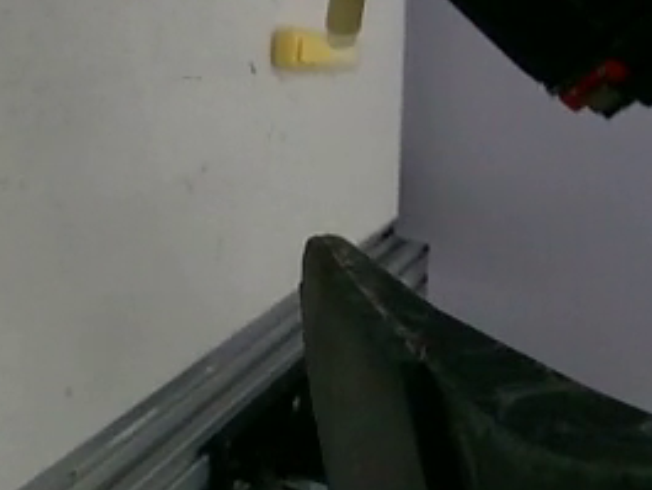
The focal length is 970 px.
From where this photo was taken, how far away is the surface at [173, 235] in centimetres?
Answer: 48.7
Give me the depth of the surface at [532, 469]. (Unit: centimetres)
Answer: 6.7
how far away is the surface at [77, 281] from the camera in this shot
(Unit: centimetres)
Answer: 41.4
